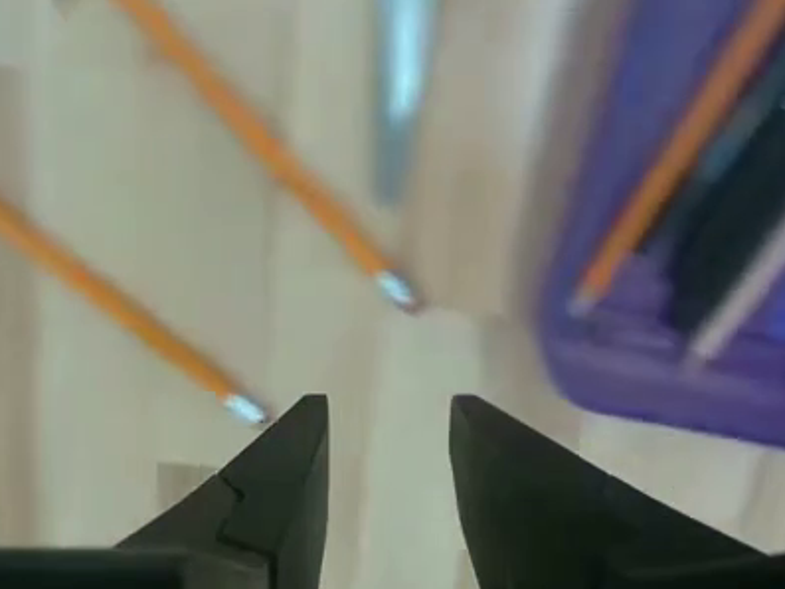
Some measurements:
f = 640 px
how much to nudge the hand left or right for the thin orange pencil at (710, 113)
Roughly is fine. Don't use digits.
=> Right by eleven centimetres.
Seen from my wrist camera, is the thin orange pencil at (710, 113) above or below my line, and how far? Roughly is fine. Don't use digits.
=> Up by four centimetres.
